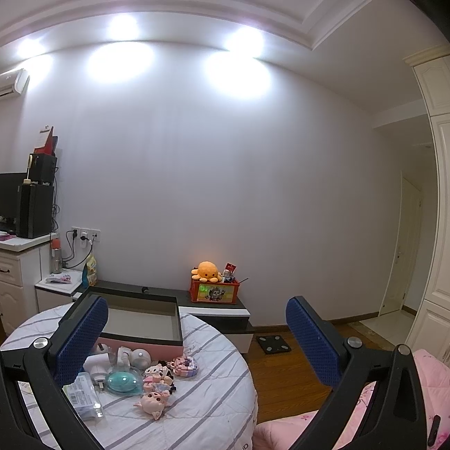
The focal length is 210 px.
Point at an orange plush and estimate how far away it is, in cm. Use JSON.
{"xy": [206, 272], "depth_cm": 142.6}
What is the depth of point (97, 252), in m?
1.505
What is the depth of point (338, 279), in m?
1.841
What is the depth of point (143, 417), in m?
0.242
